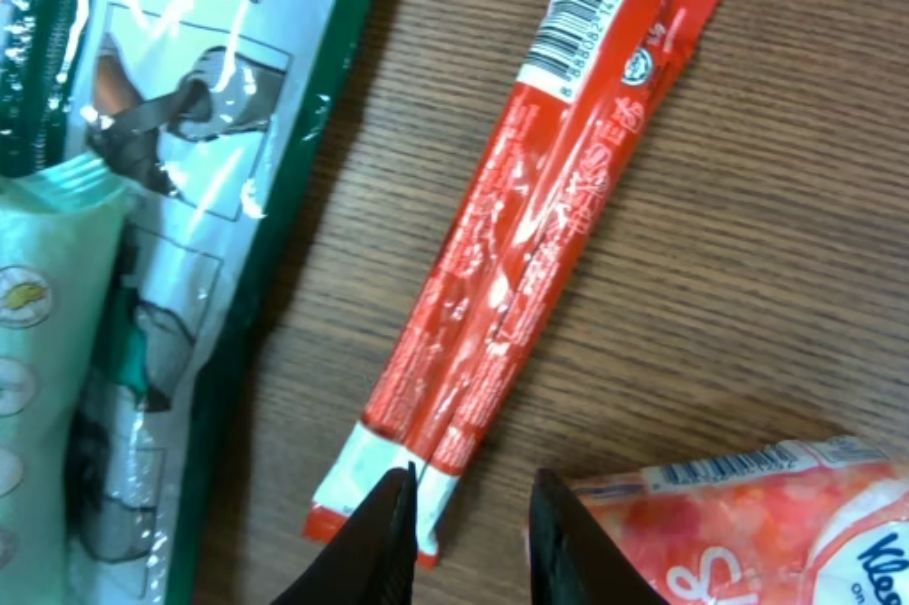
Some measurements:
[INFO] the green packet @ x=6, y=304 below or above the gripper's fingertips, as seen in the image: above
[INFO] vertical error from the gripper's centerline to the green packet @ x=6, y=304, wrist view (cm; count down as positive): -1.9
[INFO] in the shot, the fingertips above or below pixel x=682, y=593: above
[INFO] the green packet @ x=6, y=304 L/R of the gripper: left
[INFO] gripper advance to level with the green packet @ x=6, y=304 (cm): 3.1
